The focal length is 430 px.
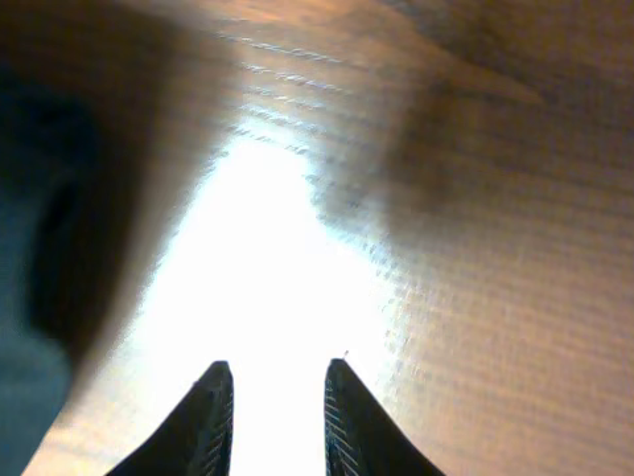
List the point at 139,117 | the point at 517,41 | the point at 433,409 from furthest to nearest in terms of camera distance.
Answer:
the point at 433,409 > the point at 139,117 > the point at 517,41

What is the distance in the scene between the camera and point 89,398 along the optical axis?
0.170 m

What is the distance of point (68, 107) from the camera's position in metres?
0.119

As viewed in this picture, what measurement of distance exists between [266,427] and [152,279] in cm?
6.9

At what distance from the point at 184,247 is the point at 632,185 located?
118mm

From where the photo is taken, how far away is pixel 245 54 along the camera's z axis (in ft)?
0.347

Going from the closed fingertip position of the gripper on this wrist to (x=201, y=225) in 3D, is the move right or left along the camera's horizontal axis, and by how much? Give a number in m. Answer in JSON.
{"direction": "left", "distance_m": 0.027}

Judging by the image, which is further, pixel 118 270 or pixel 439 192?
pixel 118 270

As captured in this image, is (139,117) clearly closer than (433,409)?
Yes

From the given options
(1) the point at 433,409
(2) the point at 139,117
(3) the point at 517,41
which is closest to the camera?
(3) the point at 517,41

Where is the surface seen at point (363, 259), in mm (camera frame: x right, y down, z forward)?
(13, 6, 123)

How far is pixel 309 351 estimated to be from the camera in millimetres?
139

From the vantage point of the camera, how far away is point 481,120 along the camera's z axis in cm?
10.4

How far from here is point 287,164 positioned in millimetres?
116

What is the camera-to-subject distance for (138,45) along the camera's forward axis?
109mm

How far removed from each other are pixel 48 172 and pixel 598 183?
0.142 m

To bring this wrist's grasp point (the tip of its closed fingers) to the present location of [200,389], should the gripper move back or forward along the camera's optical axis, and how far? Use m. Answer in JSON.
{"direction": "back", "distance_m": 0.019}

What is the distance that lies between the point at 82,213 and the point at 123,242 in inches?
0.65

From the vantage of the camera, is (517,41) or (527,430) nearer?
(517,41)

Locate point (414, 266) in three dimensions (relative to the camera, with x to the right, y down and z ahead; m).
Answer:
(0.026, 0.008, 0.121)

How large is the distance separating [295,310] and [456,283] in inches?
1.88

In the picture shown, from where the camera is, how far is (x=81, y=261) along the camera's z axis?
0.465 ft

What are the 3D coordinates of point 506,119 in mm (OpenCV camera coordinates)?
(43, -27, 102)

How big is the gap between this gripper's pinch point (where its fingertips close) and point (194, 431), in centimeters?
3.5

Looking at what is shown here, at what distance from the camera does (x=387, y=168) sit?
0.365 feet

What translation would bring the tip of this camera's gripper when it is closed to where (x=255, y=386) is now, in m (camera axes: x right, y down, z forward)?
(-0.013, 0.018, 0.055)

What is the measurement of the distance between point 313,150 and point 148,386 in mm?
113
